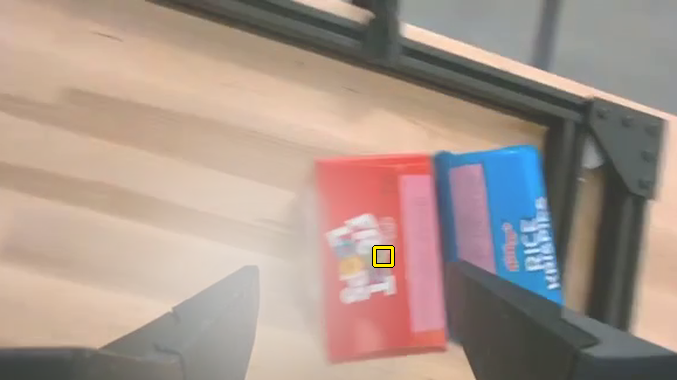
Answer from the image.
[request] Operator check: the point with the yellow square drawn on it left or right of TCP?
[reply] Right
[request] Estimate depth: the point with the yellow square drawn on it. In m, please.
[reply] Roughly 0.13 m
